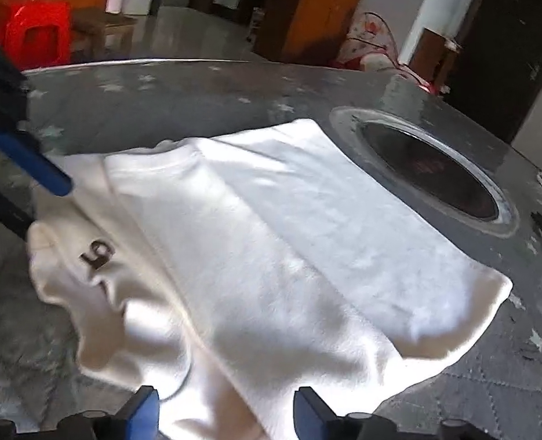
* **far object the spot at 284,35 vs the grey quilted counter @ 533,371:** the spot at 284,35
